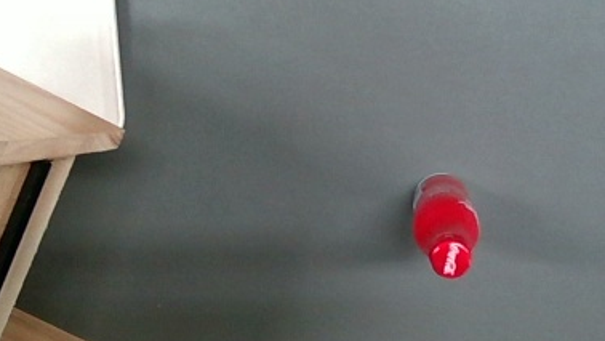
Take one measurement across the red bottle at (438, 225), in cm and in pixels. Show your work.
Real span ≈ 5.1 cm
Opposite edges: (412, 225), (479, 225)
Span in the image = 479 − 412 = 67 px
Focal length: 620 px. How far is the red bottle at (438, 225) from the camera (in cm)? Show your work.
Depth = focal length × real span ÷ span in the image = 620 × 5.1 ÷ 67 = 47.2 cm
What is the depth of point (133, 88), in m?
0.591
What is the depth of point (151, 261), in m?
0.622
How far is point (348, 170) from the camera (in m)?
0.593
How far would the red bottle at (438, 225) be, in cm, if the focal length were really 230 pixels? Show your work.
Depth = focal length × real span ÷ span in the image = 230 × 5.1 ÷ 67 = 17.5 cm
